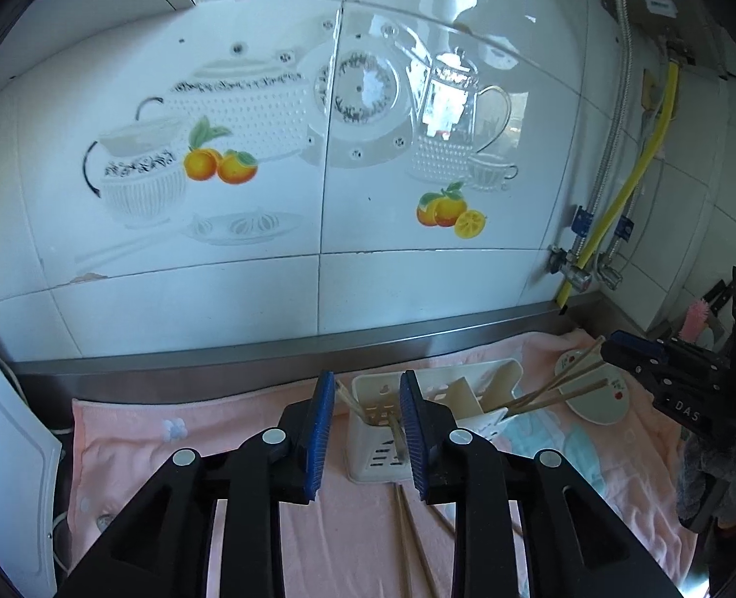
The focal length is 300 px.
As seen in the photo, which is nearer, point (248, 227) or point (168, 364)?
point (248, 227)

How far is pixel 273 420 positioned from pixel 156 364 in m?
0.159

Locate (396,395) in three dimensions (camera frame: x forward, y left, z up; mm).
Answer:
(302, -29, -100)

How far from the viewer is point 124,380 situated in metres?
0.270

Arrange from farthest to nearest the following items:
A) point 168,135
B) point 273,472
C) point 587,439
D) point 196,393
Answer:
1. point 587,439
2. point 196,393
3. point 168,135
4. point 273,472

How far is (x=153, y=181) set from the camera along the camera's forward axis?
0.646ft

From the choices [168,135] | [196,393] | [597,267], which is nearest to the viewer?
[168,135]

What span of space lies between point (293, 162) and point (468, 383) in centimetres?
28.3

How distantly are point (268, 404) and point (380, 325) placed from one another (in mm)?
174

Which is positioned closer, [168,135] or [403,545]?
[168,135]

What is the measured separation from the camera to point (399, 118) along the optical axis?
9.45 inches

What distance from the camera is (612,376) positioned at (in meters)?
0.456

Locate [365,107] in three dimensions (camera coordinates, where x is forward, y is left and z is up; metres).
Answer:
(0.226, 0.002, 0.167)

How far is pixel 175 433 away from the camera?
307 millimetres

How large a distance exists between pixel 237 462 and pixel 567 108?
47.0 cm

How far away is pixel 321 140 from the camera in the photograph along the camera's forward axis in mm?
232

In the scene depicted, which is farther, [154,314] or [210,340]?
[210,340]

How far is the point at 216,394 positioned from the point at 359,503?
0.217 meters

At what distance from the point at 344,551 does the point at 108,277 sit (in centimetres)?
38.2

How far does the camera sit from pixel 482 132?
0.887 ft

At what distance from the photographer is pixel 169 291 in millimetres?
261

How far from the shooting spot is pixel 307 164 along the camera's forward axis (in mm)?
241

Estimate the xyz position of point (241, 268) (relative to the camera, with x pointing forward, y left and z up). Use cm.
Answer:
(27.8, 12.5, 3.0)
